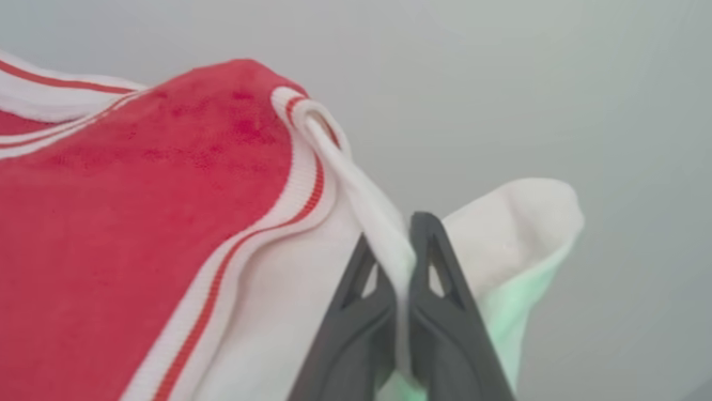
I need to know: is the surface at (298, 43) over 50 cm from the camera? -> No.
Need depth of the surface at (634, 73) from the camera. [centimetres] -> 22.2 cm.
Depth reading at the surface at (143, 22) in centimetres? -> 28.1 cm.
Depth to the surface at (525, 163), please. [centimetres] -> 27.0 cm.
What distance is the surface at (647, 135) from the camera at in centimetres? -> 24.0 cm.
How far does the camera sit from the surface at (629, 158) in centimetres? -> 25.2 cm.
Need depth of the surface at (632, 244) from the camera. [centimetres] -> 30.5 cm.
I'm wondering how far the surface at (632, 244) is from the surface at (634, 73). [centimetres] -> 12.4 cm.
